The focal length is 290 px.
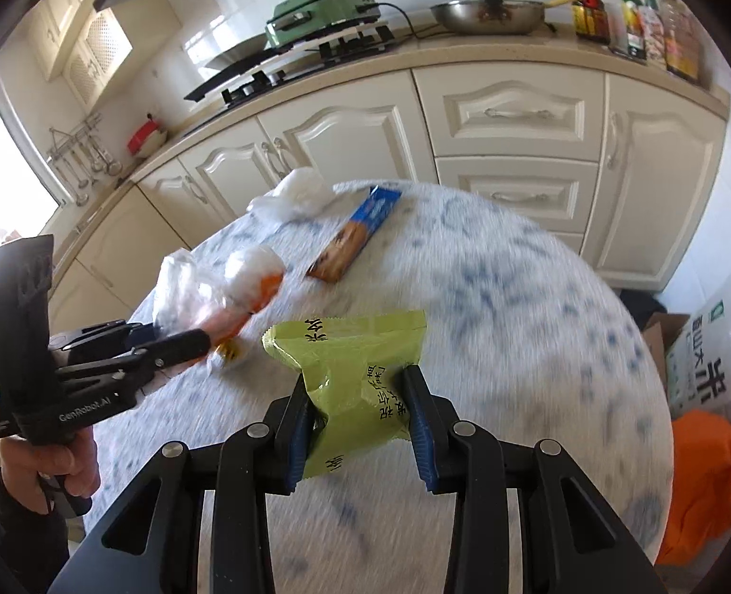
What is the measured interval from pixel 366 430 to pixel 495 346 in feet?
0.307

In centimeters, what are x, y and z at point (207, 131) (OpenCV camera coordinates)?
(-44.4, -47.2, 64.5)

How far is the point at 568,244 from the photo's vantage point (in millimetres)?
655

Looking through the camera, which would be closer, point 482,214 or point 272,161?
point 482,214

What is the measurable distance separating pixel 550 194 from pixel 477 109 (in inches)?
10.53

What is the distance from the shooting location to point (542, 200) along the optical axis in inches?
23.00

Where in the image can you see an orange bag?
(701, 476)

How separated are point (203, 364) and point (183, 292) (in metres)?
0.078

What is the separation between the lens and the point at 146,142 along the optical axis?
3.713 ft

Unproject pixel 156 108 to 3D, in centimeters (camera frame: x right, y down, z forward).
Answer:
(-121.7, -112.2, 112.0)

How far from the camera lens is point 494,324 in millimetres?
158

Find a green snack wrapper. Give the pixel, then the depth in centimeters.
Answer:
(350, 357), 10.1 centimeters

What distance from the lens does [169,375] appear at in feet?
0.478

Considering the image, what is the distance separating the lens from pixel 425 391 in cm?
9.5

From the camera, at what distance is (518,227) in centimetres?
19.3

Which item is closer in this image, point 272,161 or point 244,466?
point 244,466

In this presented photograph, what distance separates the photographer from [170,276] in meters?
0.164

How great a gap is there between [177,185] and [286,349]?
1103mm

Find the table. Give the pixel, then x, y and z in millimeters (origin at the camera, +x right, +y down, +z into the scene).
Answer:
(507, 296), at (87, -1, 166)

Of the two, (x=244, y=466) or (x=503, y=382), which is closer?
(x=244, y=466)

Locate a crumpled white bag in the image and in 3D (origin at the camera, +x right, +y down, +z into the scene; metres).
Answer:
(299, 193), at (-0.060, -0.097, 0.256)

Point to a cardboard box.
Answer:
(659,349)
